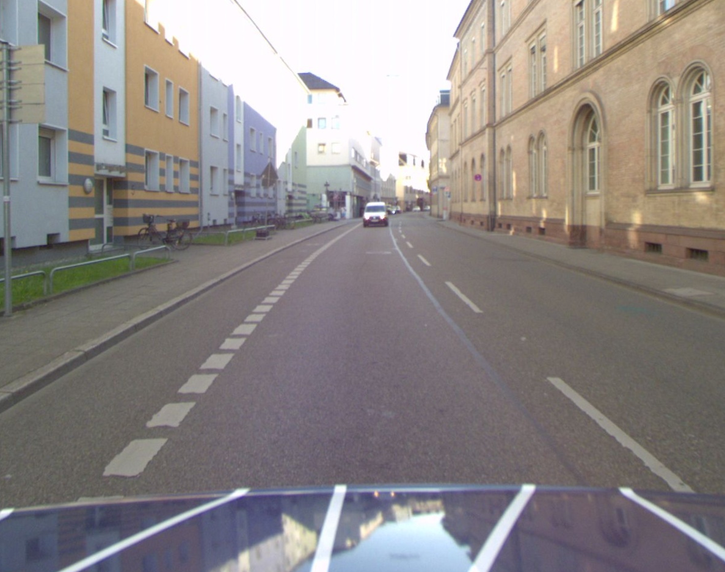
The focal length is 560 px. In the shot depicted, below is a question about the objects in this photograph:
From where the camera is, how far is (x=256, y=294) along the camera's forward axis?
1040cm

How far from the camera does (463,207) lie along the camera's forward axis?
40.2 metres

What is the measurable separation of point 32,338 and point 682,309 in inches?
373

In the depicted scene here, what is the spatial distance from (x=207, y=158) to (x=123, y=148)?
323 inches

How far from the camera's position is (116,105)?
15404mm

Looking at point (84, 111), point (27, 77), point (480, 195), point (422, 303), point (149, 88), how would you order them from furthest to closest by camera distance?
point (480, 195) > point (149, 88) > point (84, 111) > point (422, 303) > point (27, 77)

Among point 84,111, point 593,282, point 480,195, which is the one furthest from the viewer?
point 480,195

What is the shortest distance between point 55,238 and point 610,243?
48.8 ft

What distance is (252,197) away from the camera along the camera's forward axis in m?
31.9

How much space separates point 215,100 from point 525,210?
1520 cm

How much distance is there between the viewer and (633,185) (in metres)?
15.0

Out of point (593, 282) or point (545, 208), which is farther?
point (545, 208)

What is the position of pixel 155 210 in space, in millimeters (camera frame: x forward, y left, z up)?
(18558, 7117, 2634)

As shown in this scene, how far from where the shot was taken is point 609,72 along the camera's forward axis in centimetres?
1591

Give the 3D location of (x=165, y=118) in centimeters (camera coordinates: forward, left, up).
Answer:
(1906, 711, 606)

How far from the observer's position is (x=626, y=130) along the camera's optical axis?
15.1 meters

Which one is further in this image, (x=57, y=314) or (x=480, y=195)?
(x=480, y=195)

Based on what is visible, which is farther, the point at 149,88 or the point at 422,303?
the point at 149,88

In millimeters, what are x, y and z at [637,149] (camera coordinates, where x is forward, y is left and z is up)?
(14551, -7214, 3631)

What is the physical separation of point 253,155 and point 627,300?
25449 millimetres

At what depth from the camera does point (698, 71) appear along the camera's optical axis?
11709mm

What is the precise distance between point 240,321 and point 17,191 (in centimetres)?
668

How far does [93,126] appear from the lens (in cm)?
1414
